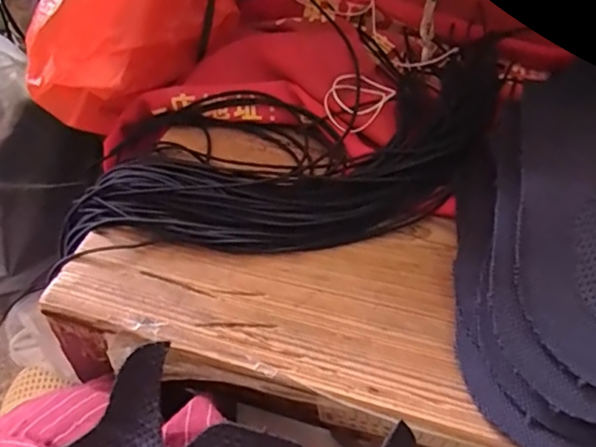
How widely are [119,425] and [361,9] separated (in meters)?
0.422

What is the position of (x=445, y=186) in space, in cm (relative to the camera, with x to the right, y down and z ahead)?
(11.3, -2.8, 41.1)

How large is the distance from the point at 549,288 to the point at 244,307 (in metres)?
0.186

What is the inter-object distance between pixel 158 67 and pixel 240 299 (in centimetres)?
22.6

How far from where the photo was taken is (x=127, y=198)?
0.385m

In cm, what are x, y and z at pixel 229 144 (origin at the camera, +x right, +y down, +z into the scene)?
(-5.7, -6.5, 44.4)

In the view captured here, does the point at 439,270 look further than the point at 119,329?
Yes

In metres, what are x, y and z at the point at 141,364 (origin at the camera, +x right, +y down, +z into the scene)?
(-0.083, 0.075, 0.285)

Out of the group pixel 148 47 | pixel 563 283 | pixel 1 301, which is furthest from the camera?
pixel 1 301

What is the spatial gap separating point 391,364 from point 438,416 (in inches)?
1.59

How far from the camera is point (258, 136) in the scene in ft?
1.489

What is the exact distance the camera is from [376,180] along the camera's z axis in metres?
0.404

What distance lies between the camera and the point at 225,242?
380 millimetres

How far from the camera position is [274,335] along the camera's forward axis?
1.127ft

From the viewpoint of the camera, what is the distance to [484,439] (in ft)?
1.039

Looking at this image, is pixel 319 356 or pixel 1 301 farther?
pixel 1 301

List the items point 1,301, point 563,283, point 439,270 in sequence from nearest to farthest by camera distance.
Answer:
point 563,283, point 439,270, point 1,301

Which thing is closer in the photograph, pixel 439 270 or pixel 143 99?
pixel 439 270

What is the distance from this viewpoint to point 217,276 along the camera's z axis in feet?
1.200

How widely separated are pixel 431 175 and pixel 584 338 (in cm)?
16.0

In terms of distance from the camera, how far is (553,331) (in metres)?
0.305

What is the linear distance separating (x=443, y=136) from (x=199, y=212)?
0.657 feet

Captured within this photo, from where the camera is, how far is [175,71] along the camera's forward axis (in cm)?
47.8
